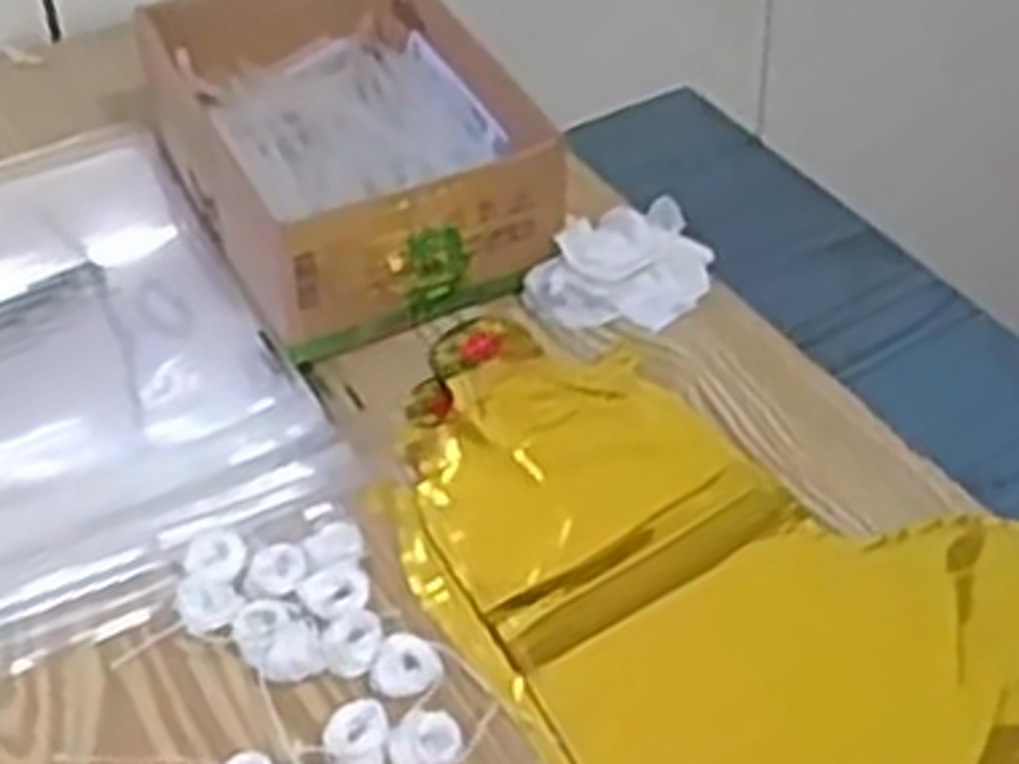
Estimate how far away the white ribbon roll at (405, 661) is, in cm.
54.4
